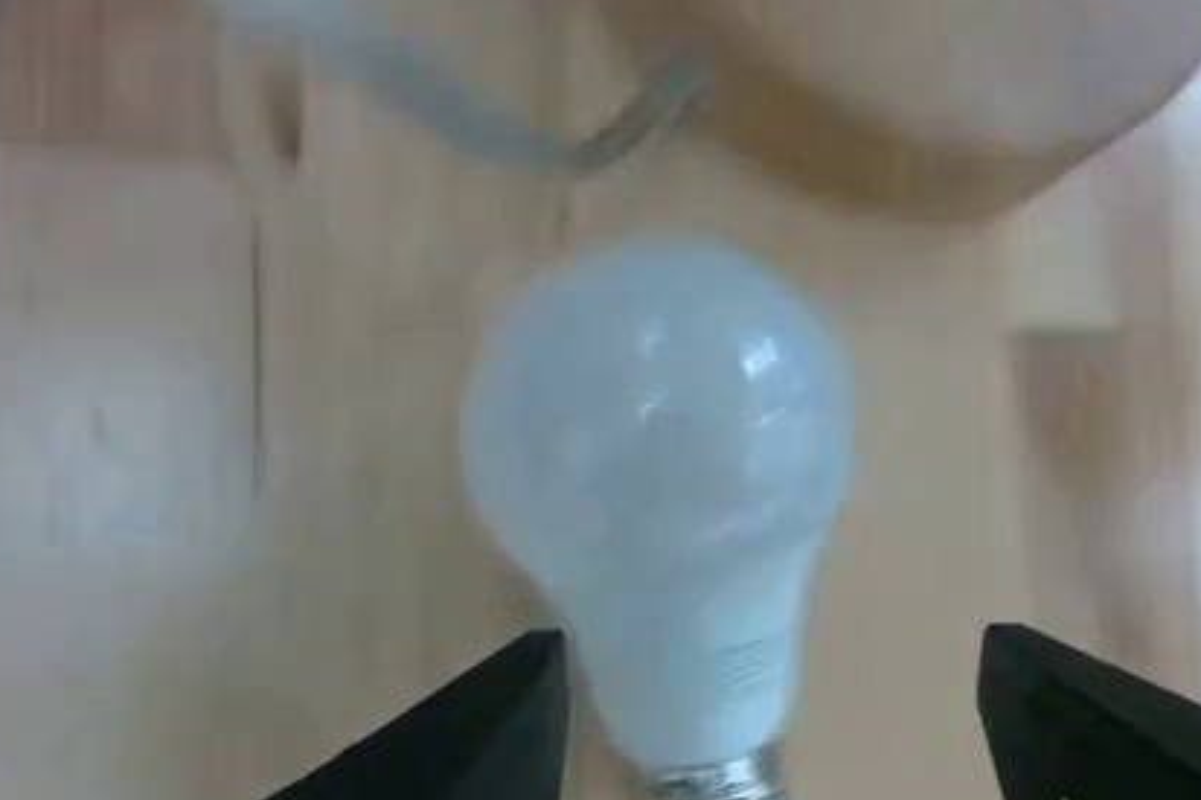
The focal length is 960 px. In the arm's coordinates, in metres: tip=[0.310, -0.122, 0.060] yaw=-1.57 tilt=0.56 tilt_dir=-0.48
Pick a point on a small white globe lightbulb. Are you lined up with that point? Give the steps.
Small white globe lightbulb: pixel (661, 496)
Going straight down, the gripper lands at: (707, 665)
Error right in the image ≈ -0.009 m
Error up in the image ≈ 0.025 m
Image right, in the arm's axes = (cos(yaw), sin(yaw)) = (cos(-1.57), sin(-1.57)) = (0.001, -1.000)
Image up, in the arm's axes = (-sin(yaw), cos(yaw)) = (1.000, 0.001)
Move = error right · image right + error up · image up = -0.009 · (0.001, -1.000) + 0.025 · (1.000, 0.001) = (0.025, 0.009) m
New position = tip + move = (0.310, -0.122) + (0.025, 0.009) = (0.335, -0.113) m
Distance to move = √(0.025² + 0.009²) = 0.027 m
Lined up (within 0.02 m)? 0.027 ≥ 0.02, so no
